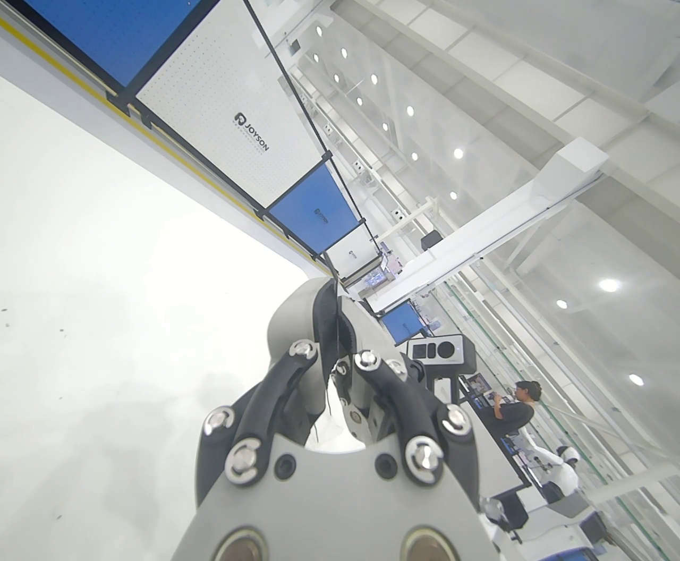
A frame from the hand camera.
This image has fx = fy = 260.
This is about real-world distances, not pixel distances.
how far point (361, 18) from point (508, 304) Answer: Approximately 5.72m.
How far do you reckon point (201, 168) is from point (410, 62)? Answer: Approximately 4.24m.
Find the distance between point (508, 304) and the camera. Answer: Approximately 4.85m.
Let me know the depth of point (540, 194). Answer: Approximately 2.85m.
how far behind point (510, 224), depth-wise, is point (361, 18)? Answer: Approximately 0.69m.
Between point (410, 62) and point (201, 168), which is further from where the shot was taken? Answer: Point (410, 62).
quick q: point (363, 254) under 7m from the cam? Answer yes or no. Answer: Yes.
